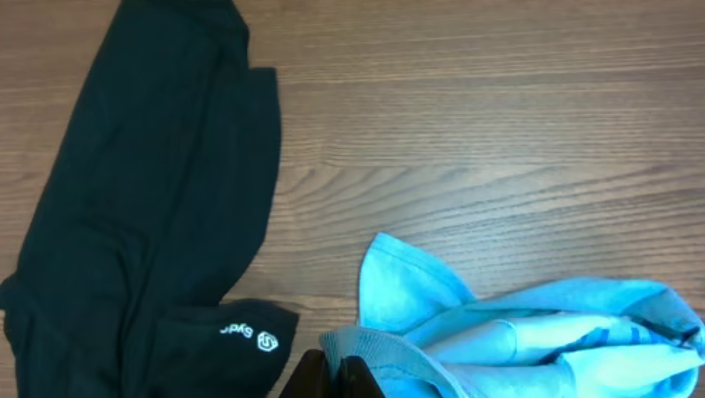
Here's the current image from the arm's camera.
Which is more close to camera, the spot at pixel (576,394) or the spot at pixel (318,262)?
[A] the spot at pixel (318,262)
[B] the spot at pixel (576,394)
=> B
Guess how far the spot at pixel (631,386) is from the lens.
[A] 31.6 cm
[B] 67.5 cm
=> A
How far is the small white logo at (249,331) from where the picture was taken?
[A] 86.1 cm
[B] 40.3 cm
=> B
